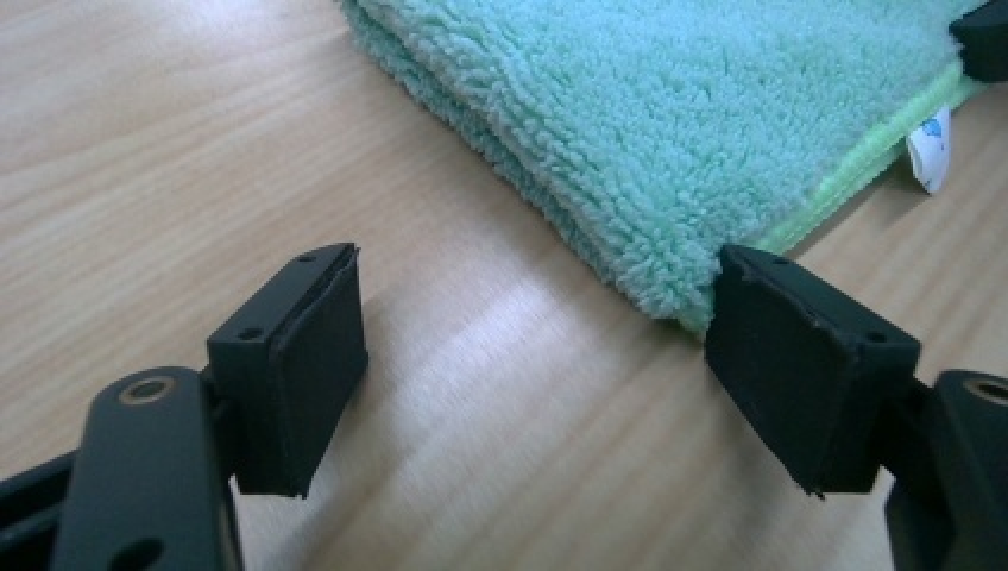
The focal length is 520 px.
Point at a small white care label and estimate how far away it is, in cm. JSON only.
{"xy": [928, 141], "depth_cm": 11.8}
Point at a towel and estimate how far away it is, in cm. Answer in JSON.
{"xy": [688, 124], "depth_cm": 9.8}
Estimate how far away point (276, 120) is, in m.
0.129
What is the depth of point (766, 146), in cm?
9.8
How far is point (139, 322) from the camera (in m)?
0.106
